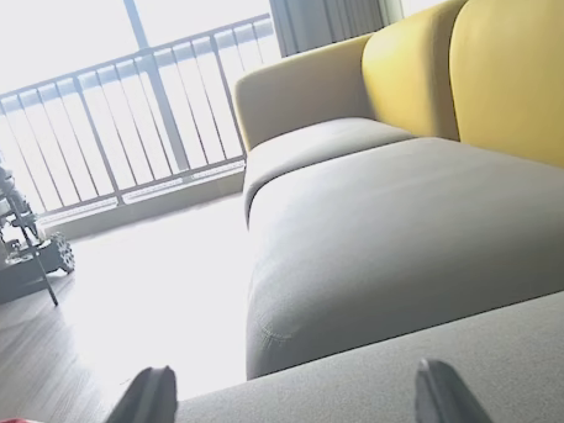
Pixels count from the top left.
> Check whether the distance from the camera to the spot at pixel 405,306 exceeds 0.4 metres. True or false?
true
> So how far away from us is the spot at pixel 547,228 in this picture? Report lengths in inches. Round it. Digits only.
28
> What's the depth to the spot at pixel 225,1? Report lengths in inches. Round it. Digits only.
157
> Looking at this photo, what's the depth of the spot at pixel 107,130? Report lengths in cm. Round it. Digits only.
408
